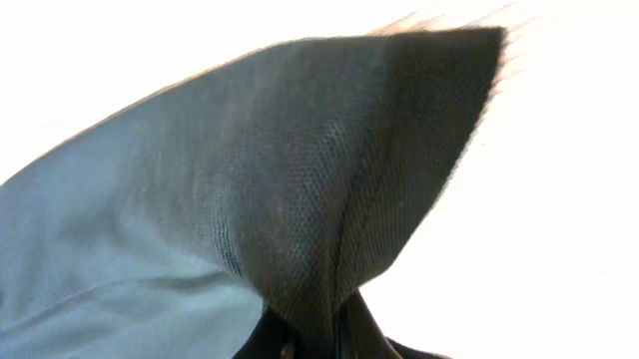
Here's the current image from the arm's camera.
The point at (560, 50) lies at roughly 114mm from the camera.
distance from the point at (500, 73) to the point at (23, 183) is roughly 263mm
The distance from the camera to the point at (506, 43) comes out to 116mm.
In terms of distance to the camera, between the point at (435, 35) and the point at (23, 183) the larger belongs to the point at (23, 183).
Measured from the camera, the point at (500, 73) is 120mm away.
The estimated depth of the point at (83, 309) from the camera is 212mm.
